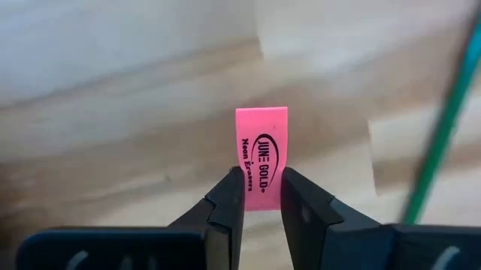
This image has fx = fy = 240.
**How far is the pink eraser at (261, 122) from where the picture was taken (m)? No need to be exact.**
From the lens, the pink eraser at (261, 122) is about 0.09 meters away.

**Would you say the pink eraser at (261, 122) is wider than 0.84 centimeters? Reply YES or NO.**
YES

